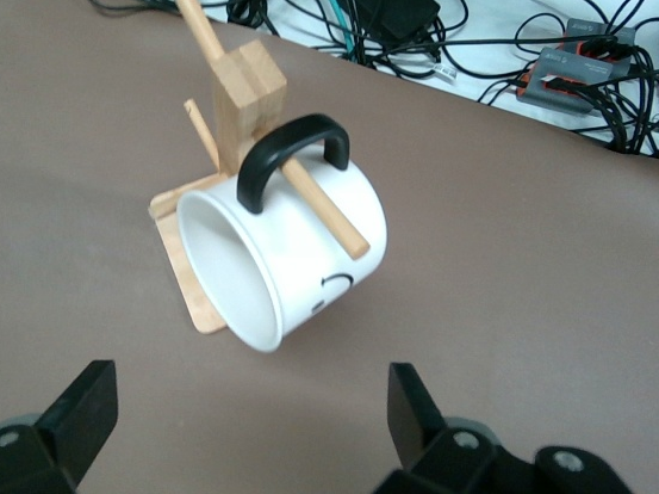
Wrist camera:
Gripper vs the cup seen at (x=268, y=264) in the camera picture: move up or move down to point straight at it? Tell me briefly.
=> Up, in the camera frame.
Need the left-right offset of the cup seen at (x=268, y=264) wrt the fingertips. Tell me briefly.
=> Should be 0.2 inches to the right.
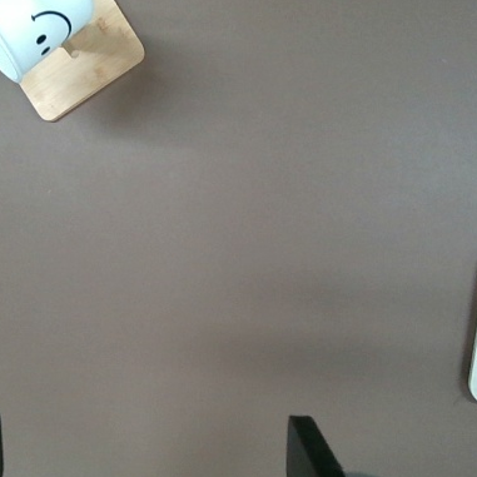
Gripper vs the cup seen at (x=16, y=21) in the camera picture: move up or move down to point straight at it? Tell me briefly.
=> Up, in the camera frame.
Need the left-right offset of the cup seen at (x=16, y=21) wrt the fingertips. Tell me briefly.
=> Should be 4.1 inches to the left.
